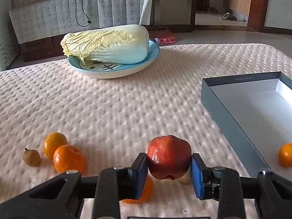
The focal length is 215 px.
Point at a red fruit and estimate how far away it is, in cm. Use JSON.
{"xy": [168, 157], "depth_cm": 13.7}
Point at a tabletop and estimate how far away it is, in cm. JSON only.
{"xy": [100, 112], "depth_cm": 32.8}
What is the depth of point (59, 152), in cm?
21.4
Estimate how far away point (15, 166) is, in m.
0.226
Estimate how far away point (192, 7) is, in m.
2.070
